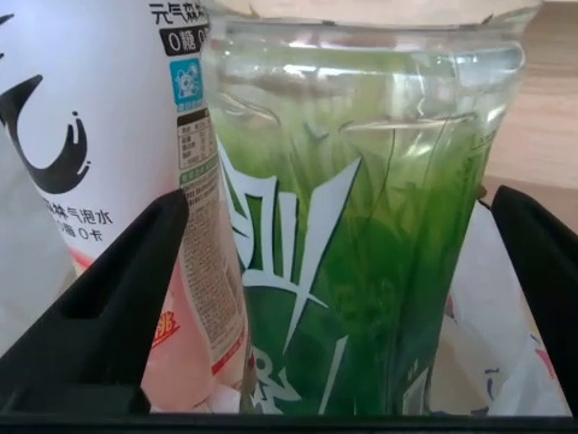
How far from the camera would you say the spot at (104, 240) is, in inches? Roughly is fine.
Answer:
It's 5in away.
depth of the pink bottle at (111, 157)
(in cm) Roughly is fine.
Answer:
It's 10cm away.
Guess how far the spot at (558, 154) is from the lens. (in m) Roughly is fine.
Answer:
The spot at (558, 154) sits about 0.34m away.
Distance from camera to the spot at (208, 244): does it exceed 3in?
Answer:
yes
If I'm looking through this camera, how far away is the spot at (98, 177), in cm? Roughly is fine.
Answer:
10cm.
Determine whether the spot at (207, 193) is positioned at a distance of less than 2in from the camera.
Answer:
no
